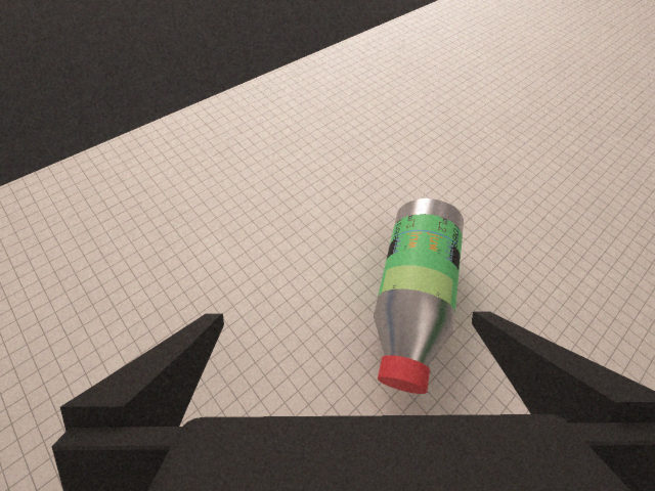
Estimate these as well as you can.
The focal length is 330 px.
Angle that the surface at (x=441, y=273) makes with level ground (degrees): 19°
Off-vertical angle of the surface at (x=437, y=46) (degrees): 90°
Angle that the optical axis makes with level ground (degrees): 59°
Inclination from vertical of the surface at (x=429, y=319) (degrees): 62°
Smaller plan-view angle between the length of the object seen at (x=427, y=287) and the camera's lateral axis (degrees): 74°
